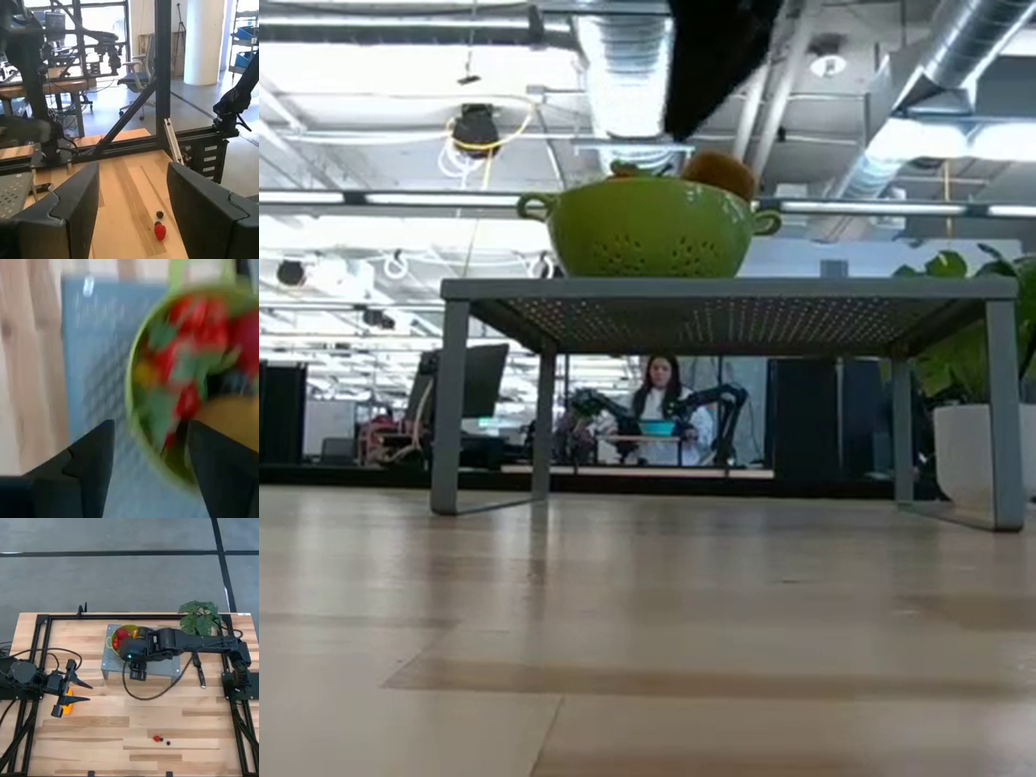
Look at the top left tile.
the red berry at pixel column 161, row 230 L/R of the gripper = right
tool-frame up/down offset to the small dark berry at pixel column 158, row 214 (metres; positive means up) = -0.283
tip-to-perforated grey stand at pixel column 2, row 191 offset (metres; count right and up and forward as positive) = -0.208, -0.179, 0.246
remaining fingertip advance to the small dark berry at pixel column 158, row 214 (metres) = 0.314
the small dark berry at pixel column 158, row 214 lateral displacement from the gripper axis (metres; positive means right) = 0.081
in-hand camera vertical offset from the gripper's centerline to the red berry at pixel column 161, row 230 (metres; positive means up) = -0.279
